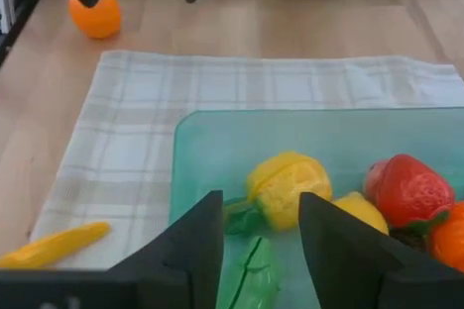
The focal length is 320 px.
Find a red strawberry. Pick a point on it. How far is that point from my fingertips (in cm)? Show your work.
Where the fingertips would meet: at (261, 213), depth ≈ 10.9 cm
Red strawberry: at (406, 191), depth ≈ 19.5 cm
Forward = object depth - fingertip depth = 19.5 - 10.9 = 8.6 cm
Right of the fingertips ≈ 9.7 cm
Down from the fingertips ≈ 0.2 cm
Distance = √(forward² + right² + down²) = √(8.6² + 9.7² + 0.2²) = 13.0 cm
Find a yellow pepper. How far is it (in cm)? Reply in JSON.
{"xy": [288, 186], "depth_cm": 20.3}
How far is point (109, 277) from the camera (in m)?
0.037
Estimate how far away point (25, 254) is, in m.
0.199
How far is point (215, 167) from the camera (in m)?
0.245
